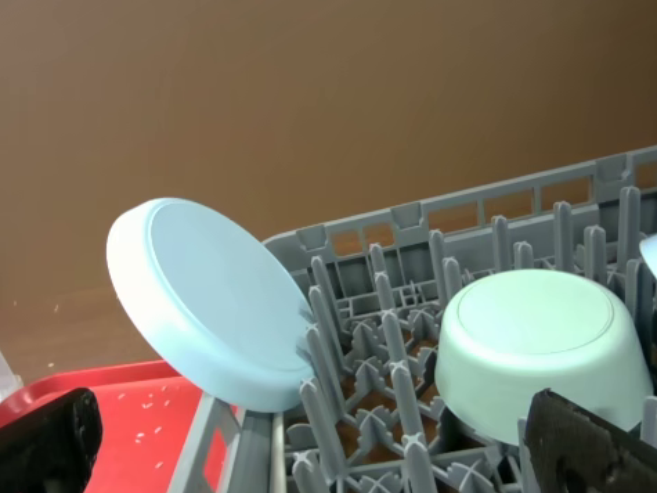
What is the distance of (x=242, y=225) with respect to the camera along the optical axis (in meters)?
0.624

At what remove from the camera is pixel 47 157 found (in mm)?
606

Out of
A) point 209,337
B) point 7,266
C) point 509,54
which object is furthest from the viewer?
point 7,266

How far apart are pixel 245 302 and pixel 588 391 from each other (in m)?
0.203

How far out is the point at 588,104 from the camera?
521 mm

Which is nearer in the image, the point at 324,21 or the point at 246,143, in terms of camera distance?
the point at 324,21

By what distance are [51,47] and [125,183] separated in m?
0.185

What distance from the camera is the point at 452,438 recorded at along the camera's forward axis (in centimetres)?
27.7

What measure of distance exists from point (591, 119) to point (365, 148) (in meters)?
0.262

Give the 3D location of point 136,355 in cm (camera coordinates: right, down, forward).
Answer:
(-21.5, 12.1, 49.4)

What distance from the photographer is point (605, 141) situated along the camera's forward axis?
53.6 cm

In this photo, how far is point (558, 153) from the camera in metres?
0.546

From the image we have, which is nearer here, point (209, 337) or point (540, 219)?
point (209, 337)

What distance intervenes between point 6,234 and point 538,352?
74.4 centimetres

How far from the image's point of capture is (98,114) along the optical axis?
57.4 centimetres

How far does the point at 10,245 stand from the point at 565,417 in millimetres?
796

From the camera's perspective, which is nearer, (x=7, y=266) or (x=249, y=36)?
(x=249, y=36)

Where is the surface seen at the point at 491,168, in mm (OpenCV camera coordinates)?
(202, -97, 561)

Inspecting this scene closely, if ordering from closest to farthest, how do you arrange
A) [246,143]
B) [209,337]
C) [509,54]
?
[209,337], [509,54], [246,143]

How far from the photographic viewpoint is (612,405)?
0.224m

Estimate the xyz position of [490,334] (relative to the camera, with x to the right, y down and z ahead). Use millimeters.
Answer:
(88, 48, 246)

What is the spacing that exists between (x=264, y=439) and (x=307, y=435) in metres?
0.028

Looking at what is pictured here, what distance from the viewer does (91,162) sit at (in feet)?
1.979
